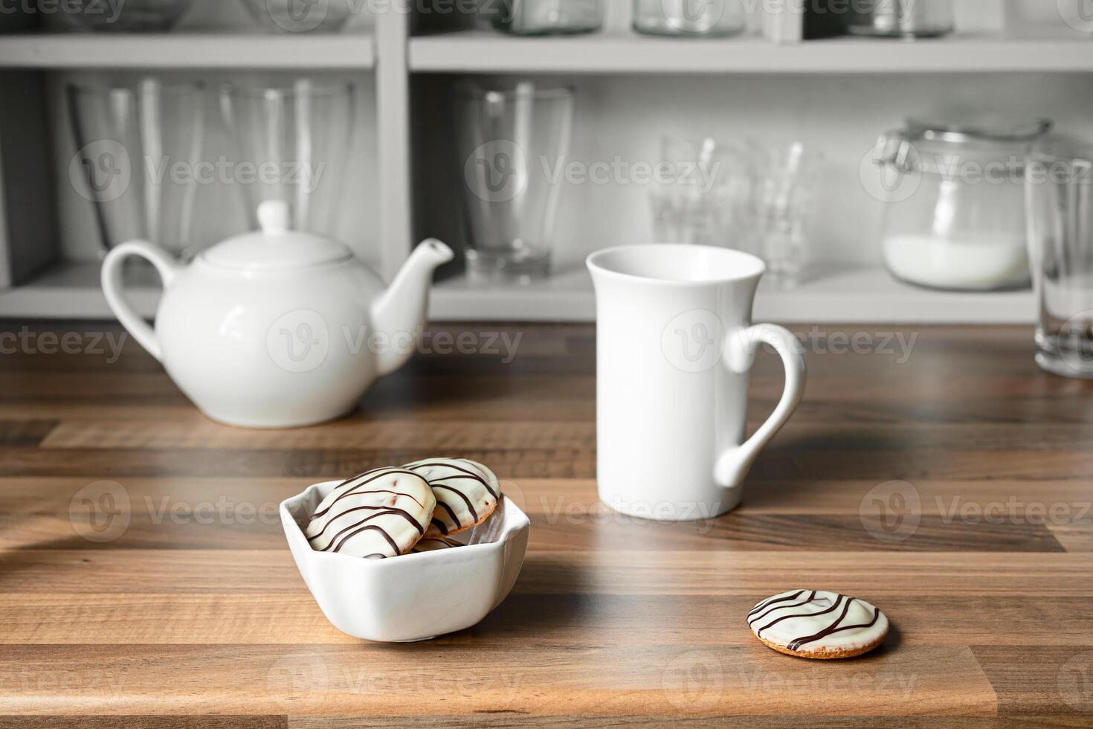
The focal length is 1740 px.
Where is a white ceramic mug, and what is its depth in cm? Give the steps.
Pixel: (680, 379)
Edges: (678, 521), (682, 245)
Size in the image = sqrt((682 - 678)**2 + (521 - 245)**2) = 276 px
Actual size ~ 14.7 cm
Depth = focal length * actual size / size in the image = 1740 * 14.7 / 276 = 92.7 cm
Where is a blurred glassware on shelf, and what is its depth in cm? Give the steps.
Pixel: (511, 175)
Edges: (504, 280), (517, 83)
Size in the image = sqrt((517 - 504)**2 + (280 - 83)**2) = 197 px
Actual size ~ 14.4 cm
Depth = focal length * actual size / size in the image = 1740 * 14.4 / 197 = 127.2 cm
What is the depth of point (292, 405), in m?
1.05
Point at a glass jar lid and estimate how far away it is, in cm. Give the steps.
Pixel: (958, 143)
Edges: (876, 150), (1050, 128)
Size in the image = sqrt((1050 - 876)**2 + (150 - 128)**2) = 175 px
Actual size ~ 12.8 cm
Depth = focal length * actual size / size in the image = 1740 * 12.8 / 175 = 127.3 cm
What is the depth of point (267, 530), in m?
0.92
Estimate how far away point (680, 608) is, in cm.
85.0
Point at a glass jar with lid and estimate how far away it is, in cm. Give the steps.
Pixel: (956, 201)
Edges: (952, 288), (961, 120)
Size in the image = sqrt((961 - 952)**2 + (288 - 120)**2) = 168 px
Actual size ~ 12.3 cm
Depth = focal length * actual size / size in the image = 1740 * 12.3 / 168 = 127.4 cm
